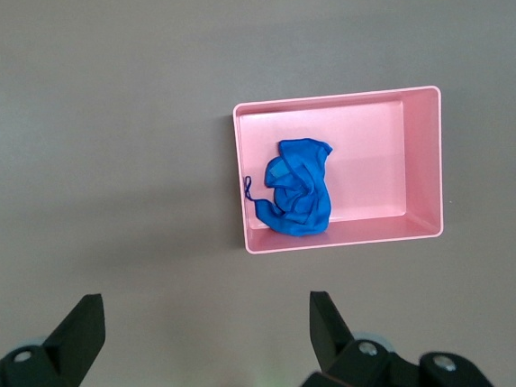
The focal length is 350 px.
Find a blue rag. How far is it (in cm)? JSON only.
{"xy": [298, 213], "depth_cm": 61.0}
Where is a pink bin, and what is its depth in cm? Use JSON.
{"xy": [383, 133], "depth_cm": 64.1}
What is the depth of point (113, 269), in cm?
68.1
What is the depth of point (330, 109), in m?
0.64
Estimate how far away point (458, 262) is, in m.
0.67
